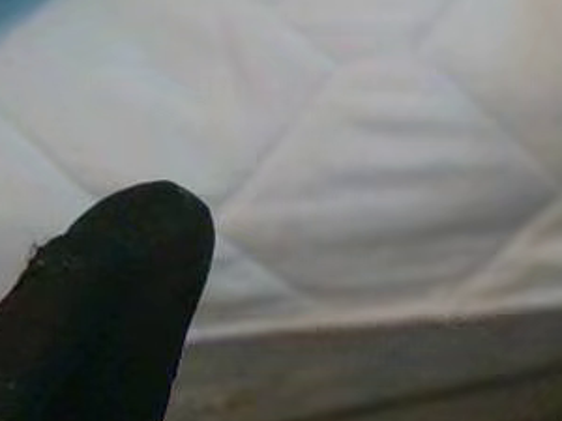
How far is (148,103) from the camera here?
0.31m

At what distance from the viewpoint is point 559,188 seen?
1.034 feet

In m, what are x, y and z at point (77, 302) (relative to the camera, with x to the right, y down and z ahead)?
(-0.018, 0.008, 0.074)

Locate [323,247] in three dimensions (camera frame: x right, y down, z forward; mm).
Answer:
(18, 15, 317)

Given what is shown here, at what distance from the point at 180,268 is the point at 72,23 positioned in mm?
250

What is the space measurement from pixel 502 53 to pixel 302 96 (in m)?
0.08

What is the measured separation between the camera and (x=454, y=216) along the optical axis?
12.60 inches

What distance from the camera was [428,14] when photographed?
0.30 m

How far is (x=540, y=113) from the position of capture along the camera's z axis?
0.30 meters

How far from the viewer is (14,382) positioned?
6.6cm

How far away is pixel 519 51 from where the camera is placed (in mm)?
298

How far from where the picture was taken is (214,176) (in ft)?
1.02

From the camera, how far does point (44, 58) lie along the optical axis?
12.47 inches

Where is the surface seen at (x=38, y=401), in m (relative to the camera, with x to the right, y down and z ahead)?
(-0.019, 0.015, 0.065)

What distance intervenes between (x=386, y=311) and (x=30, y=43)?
181 mm

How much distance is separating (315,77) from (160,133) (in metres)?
0.07

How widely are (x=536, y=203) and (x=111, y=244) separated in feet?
0.88
